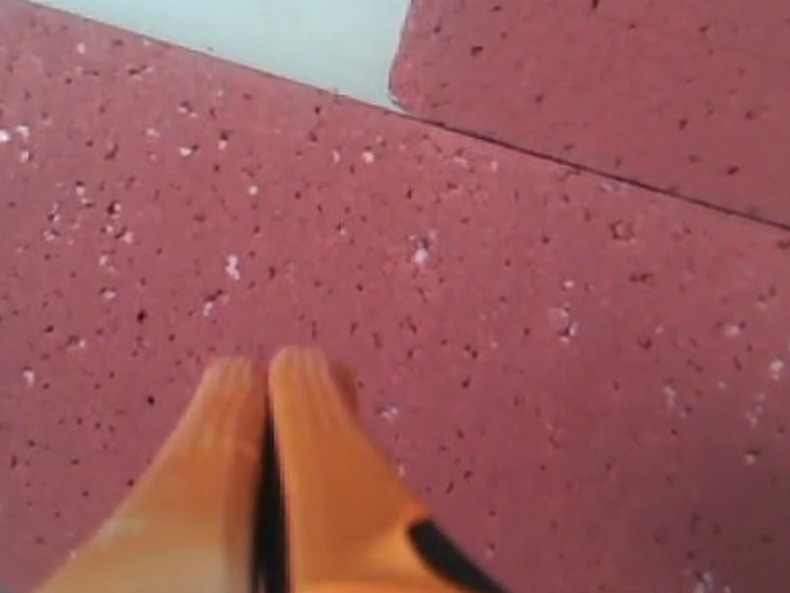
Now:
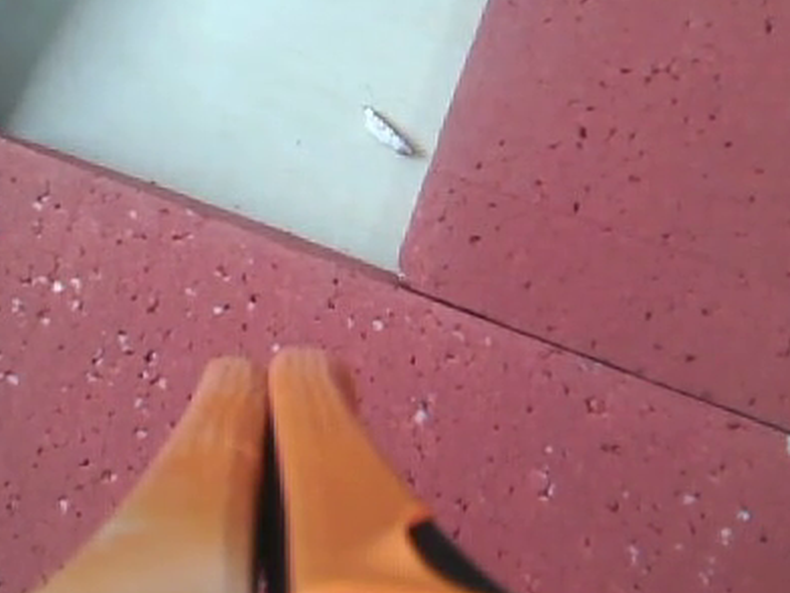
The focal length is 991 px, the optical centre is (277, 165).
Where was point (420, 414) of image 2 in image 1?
[420, 253]
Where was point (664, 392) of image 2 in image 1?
[702, 210]
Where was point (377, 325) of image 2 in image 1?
[368, 157]
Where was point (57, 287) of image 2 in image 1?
[2, 136]
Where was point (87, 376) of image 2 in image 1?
[44, 234]
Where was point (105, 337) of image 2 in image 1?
[61, 190]
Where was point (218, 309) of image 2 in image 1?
[186, 150]
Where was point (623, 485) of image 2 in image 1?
[656, 318]
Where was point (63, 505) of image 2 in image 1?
[29, 377]
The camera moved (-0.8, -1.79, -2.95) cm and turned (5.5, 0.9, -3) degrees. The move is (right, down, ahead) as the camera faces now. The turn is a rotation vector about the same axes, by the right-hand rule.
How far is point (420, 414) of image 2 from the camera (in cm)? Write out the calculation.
Match in image 1: (420, 253)
Lens distortion: small
With the camera's turn undone = (420, 253) rotated by (-5.5, -0.9, 3) degrees = (399, 357)
Disparity in y = 357 - 414 = -57 px
Pixels from centre = 357 - 165 = 192 px
Depth = (focal length * move down - pixels from centre * move ahead) / disparity = (991 * (-1.79) - 192 * (-2.95)) / (-57) = (-1773.89 - (-566.4)) / (-57) = -1207.49 / (-57) = 21.2 cm
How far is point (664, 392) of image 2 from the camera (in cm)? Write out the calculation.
Match in image 1: (702, 210)
Lens distortion: small
With the camera's turn undone = (702, 210) rotated by (-5.5, -0.9, 3) degrees = (682, 327)
Disparity in y = 327 - 392 = -65 px
Pixels from centre = 327 - 165 = 162 px
Depth = (focal length * move down - pixels from centre * move ahead) / disparity = (991 * (-1.79) - 162 * (-2.95)) / (-65) = (-1773.89 - (-477.9)) / (-65) = -1295.99 / (-65) = 19.9 cm
